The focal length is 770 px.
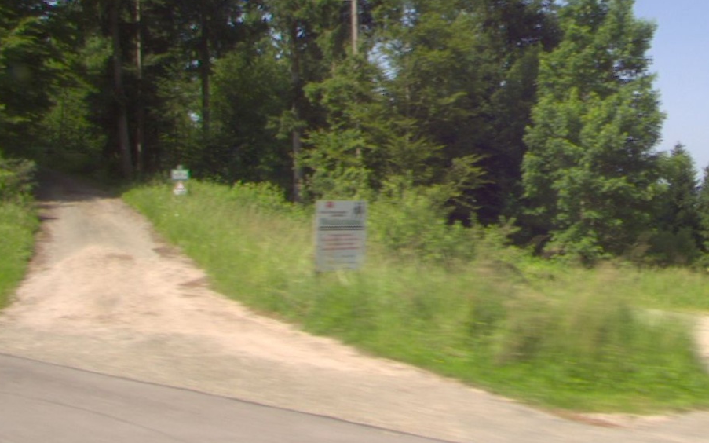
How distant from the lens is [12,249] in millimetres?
18937

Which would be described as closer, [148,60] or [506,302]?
[506,302]

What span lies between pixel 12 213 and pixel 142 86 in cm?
2845

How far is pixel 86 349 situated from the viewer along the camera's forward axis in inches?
367

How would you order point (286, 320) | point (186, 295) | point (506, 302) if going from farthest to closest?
1. point (186, 295)
2. point (286, 320)
3. point (506, 302)

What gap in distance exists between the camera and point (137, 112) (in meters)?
51.7

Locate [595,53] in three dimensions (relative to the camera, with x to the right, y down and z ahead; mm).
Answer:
(11014, -7407, 33767)

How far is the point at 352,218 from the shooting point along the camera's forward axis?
1370 cm

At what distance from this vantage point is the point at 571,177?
31811mm

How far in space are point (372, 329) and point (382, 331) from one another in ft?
0.95

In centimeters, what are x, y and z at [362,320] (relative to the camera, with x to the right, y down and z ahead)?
(14, 120, 997)

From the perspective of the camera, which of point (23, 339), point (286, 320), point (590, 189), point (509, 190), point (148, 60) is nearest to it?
point (23, 339)

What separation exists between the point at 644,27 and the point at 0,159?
26377mm

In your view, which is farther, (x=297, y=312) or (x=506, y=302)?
(x=297, y=312)

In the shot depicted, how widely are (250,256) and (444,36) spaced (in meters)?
20.2

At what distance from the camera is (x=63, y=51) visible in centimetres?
3710

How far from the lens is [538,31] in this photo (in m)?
54.4

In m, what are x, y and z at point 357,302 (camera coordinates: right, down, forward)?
(0.08, 1.02, 10.29)

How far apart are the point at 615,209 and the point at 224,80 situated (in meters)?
42.4

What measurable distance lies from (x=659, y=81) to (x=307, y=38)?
1926 cm

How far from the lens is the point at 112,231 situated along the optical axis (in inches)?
973

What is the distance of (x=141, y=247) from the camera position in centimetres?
2126

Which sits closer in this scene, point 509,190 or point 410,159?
point 410,159
